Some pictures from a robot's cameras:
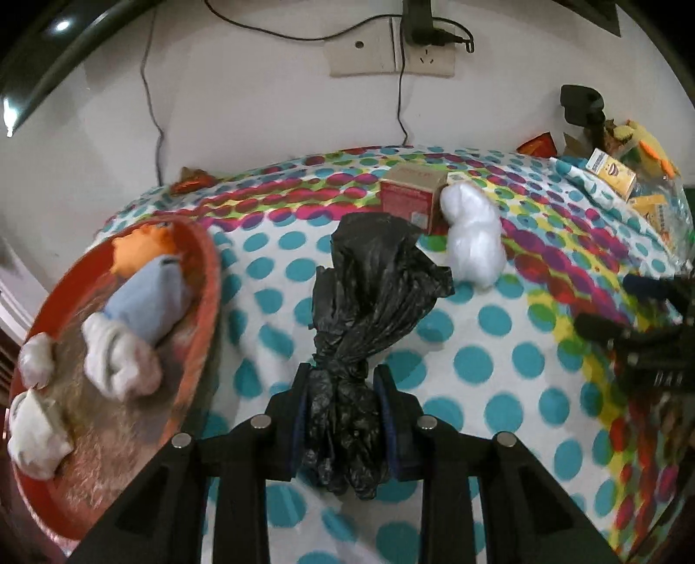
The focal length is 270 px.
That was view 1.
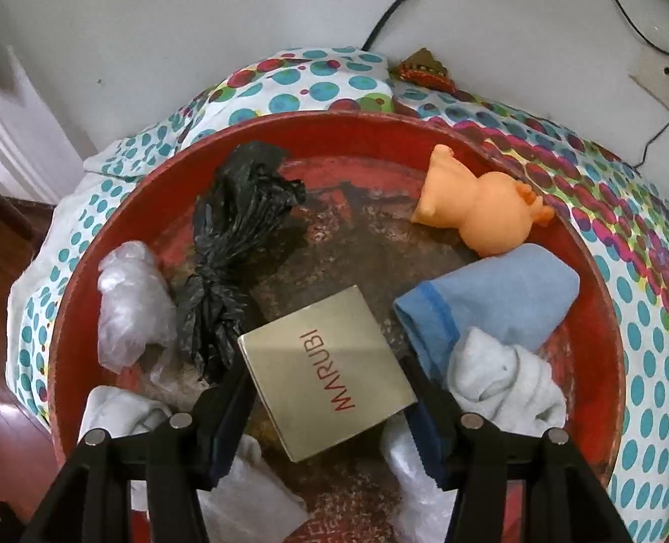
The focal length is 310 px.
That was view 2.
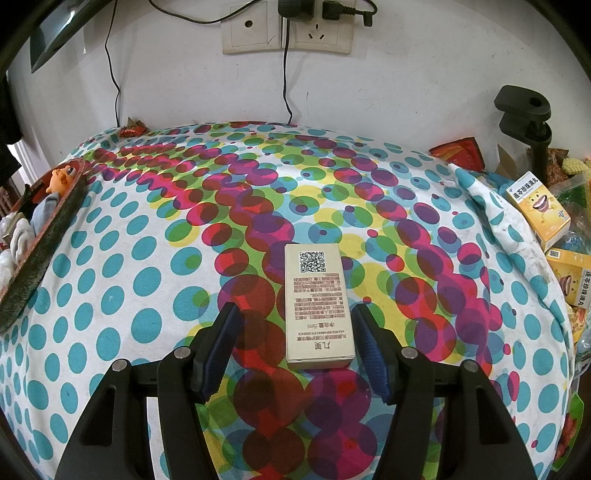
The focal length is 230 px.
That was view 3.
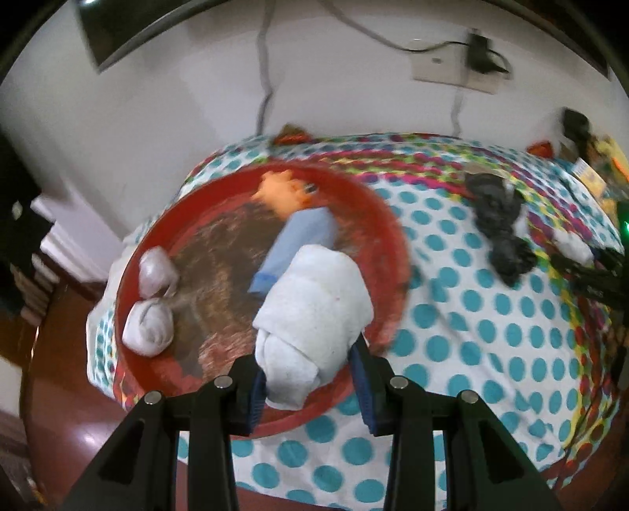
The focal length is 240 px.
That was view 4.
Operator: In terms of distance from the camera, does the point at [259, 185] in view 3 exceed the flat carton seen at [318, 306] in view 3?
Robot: Yes.
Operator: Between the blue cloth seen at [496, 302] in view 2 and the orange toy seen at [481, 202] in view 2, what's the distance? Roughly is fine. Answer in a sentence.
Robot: The distance separating the blue cloth seen at [496, 302] in view 2 and the orange toy seen at [481, 202] in view 2 is roughly 57 millimetres.
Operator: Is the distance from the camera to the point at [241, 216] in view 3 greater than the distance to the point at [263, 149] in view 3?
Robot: No.
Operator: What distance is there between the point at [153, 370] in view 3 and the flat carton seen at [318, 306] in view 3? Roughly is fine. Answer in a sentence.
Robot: The flat carton seen at [318, 306] in view 3 lies at a distance from the point at [153, 370] in view 3 of about 74 millimetres.
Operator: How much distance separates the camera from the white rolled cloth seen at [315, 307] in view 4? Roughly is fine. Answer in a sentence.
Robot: The depth of the white rolled cloth seen at [315, 307] in view 4 is 96 millimetres.
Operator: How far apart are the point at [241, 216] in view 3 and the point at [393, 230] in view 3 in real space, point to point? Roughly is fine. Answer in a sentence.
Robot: The segment joining the point at [241, 216] in view 3 and the point at [393, 230] in view 3 has a length of 122 millimetres.
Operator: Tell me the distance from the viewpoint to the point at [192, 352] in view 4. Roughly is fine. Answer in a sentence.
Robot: The range from the camera to the point at [192, 352] in view 4 is 213 millimetres.
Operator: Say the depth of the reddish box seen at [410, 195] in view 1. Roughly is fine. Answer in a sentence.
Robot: The reddish box seen at [410, 195] in view 1 appears at a camera distance of 191 millimetres.
